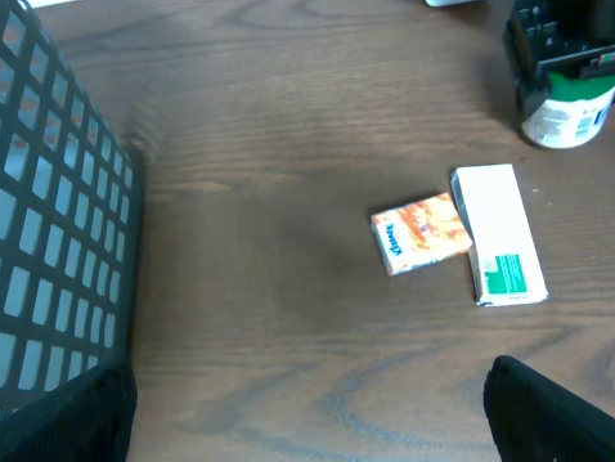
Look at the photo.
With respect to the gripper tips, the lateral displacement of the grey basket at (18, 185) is 166 millimeters to the left.
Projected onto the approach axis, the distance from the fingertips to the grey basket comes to 154 millimeters.
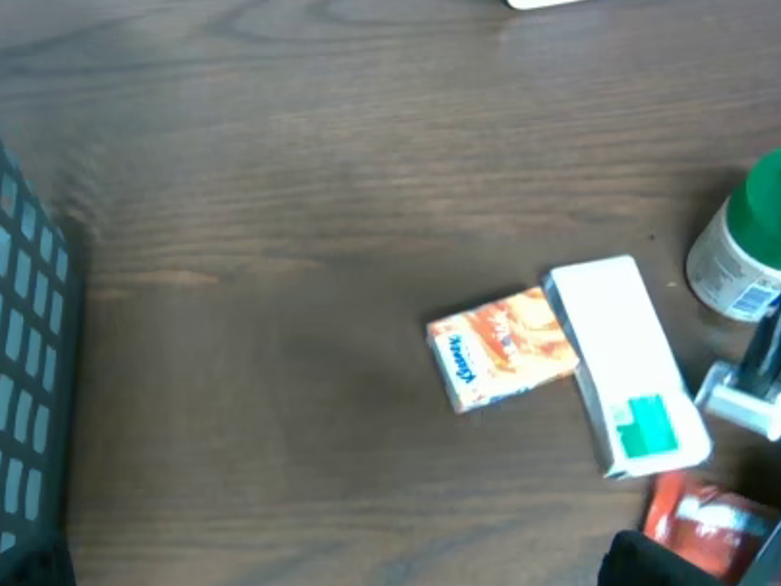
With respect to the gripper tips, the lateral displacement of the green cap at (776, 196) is 226 millimeters to the right.
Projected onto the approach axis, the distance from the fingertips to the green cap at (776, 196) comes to 249 millimeters.
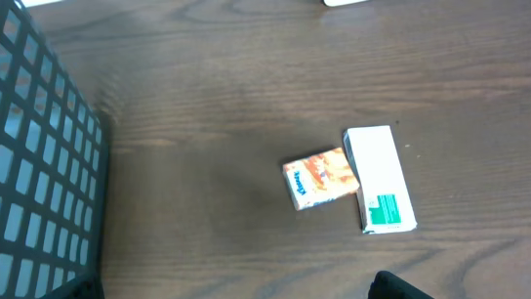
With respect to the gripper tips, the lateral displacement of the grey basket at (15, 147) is 166 millimeters to the left.
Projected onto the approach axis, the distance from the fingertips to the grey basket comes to 152 millimeters.
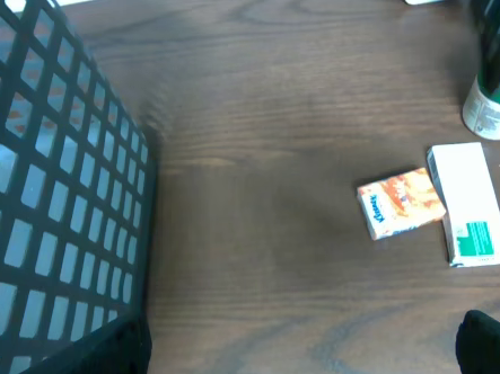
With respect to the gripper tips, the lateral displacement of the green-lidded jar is 195 millimeters to the right.
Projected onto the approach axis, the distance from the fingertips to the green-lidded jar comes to 294 millimeters.
